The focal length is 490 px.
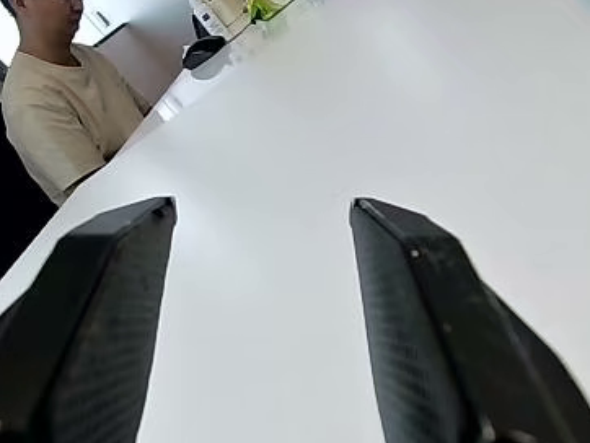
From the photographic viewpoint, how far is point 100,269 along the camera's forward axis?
0.066m

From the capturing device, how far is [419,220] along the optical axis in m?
0.080

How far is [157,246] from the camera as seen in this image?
89 millimetres

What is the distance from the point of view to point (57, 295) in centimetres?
6.2

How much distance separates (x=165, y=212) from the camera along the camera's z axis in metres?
0.095

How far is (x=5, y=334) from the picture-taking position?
2.31 inches

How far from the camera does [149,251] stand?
84 mm

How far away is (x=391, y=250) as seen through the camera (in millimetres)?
75
